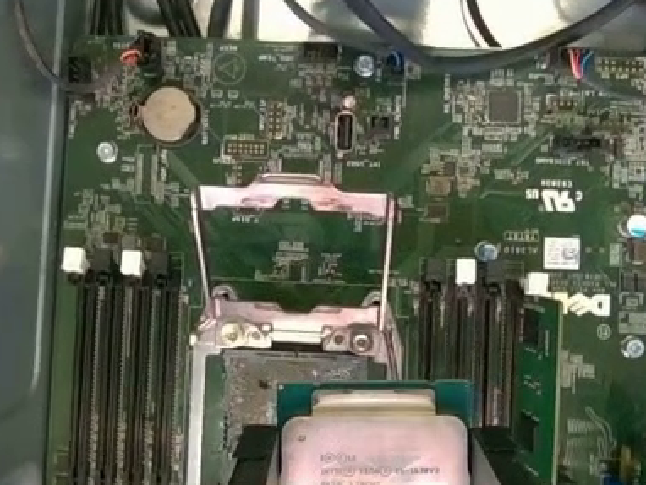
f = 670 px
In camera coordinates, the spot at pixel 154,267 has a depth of 0.238 m.
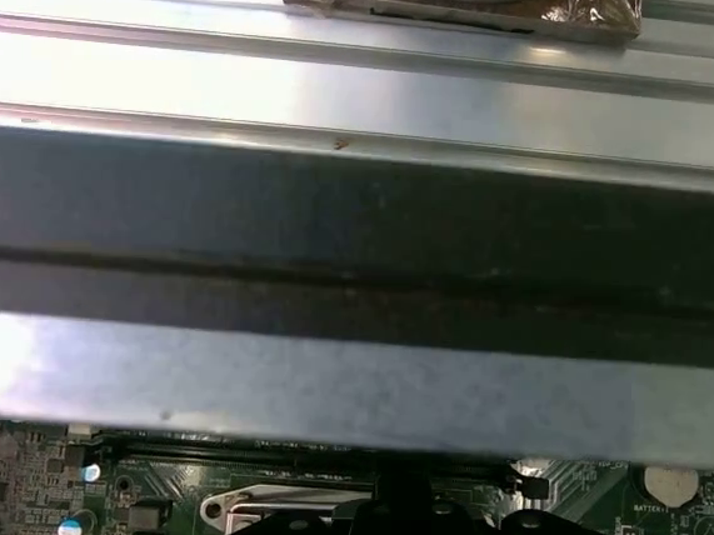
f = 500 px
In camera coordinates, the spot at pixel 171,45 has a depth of 0.224 m.
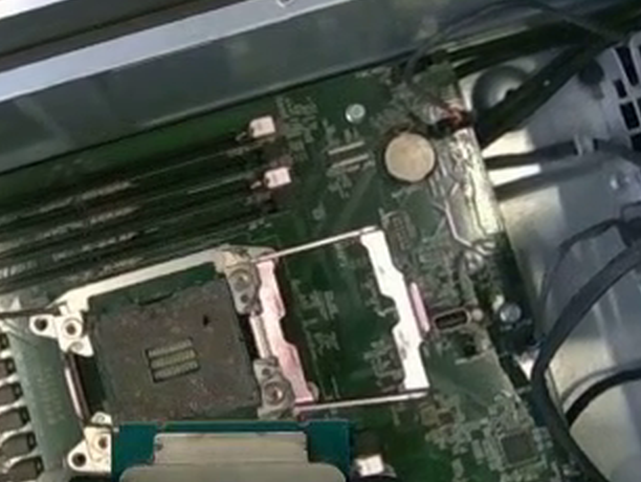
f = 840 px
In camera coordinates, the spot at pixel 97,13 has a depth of 0.184 m.
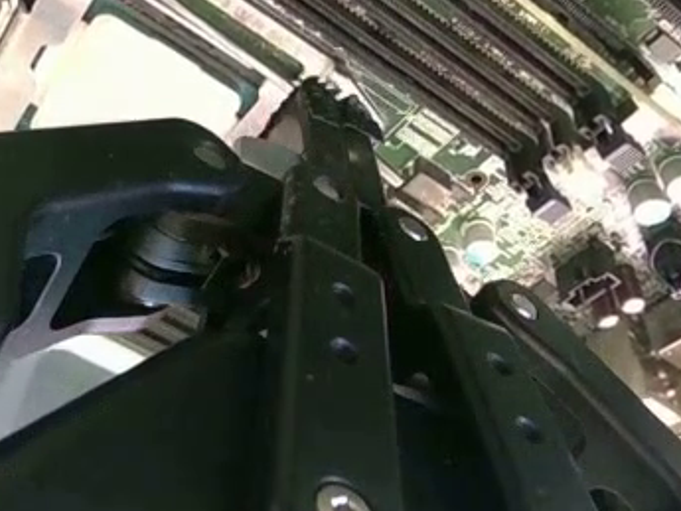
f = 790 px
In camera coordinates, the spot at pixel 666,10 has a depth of 0.155 m.
